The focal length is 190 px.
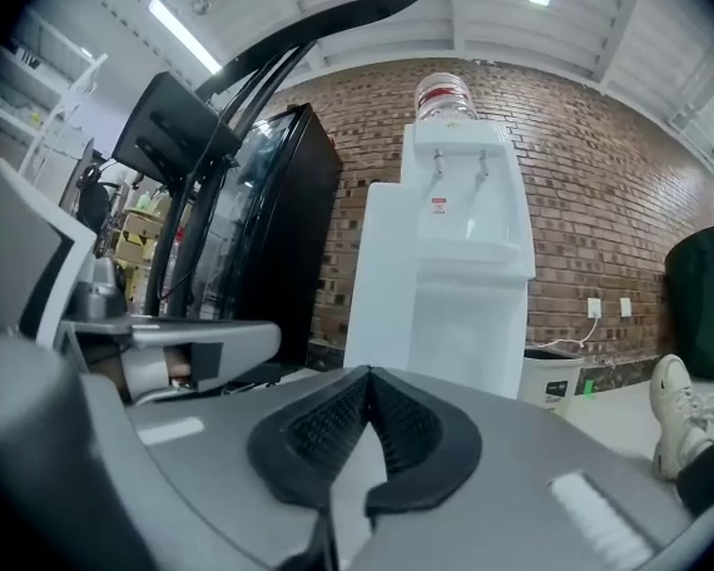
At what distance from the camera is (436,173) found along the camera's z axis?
1.318 ft

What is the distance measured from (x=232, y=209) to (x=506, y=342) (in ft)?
2.662

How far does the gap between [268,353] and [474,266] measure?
35.5 centimetres

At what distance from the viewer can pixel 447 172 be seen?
1.292 feet

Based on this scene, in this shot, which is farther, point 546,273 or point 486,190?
point 546,273

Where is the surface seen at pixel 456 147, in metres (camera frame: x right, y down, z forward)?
(0.247, -0.349, 0.371)

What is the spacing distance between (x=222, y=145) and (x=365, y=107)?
114.5 cm

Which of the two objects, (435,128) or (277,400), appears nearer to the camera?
(277,400)

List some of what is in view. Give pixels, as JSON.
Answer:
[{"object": "door", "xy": [390, 273]}]

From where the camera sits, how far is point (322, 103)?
1104 mm

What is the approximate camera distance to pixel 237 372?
96 millimetres

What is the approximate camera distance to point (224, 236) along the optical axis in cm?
52.4

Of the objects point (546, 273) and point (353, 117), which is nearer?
point (546, 273)

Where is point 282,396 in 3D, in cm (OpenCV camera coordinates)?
(-3.2, 4.8, 7.3)

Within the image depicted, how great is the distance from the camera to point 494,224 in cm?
33.9

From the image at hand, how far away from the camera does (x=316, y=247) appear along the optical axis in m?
0.788

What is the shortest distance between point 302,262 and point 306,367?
1.495 feet

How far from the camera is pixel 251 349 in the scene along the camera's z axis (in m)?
0.105
